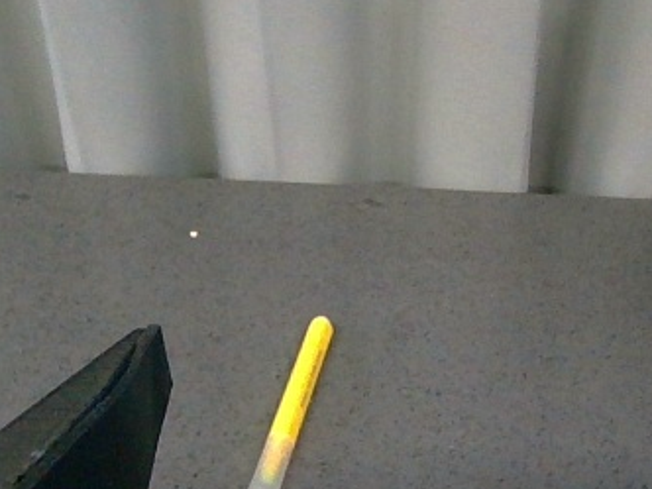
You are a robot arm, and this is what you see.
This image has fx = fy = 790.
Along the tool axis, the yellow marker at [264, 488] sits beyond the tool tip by 19.3 cm.
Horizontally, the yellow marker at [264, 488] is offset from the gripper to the left.
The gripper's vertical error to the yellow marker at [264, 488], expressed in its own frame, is 25.9 cm down.
